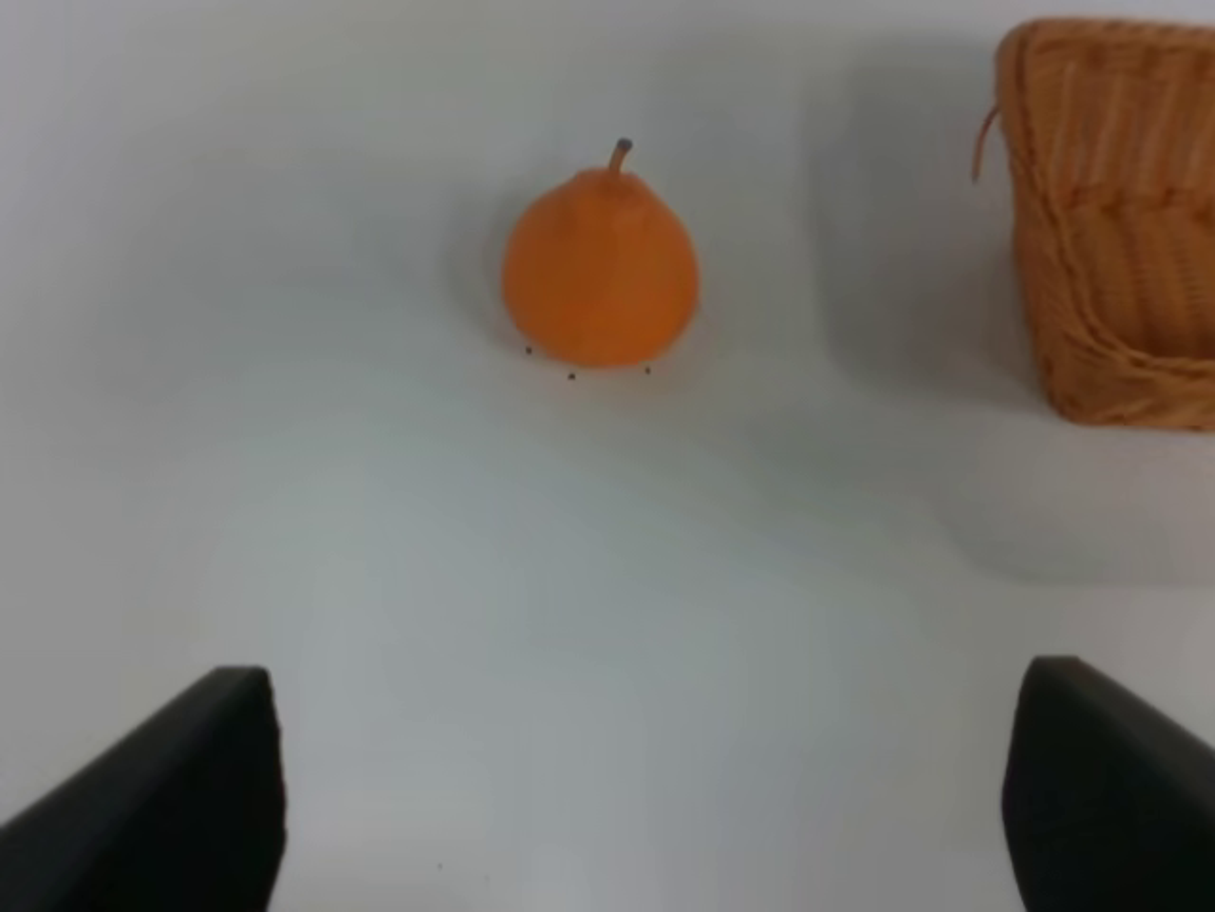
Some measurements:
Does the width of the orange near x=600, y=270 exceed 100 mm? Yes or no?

No

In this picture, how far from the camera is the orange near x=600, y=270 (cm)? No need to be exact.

Approximately 45 cm

